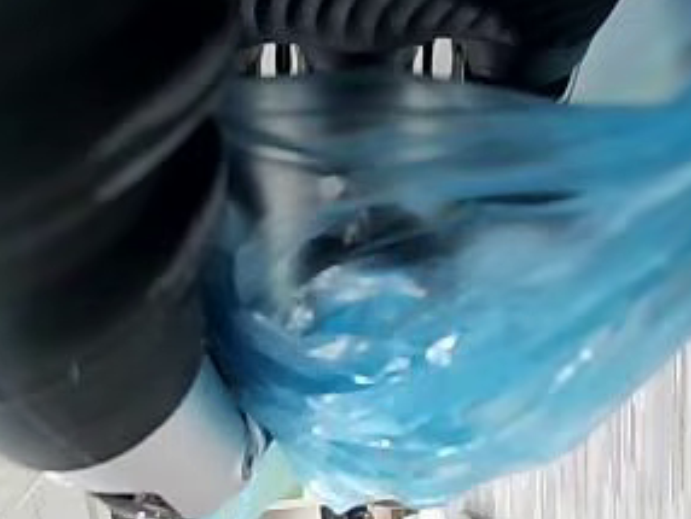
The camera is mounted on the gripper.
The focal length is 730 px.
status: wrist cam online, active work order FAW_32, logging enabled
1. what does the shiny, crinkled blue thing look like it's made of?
thin plastic film
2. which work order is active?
FAW_32
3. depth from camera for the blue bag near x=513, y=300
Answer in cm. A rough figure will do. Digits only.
9
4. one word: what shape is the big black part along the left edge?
cylindrical
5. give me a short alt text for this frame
A blurry close-up of a translucent blue plastic bag next to a large black part.
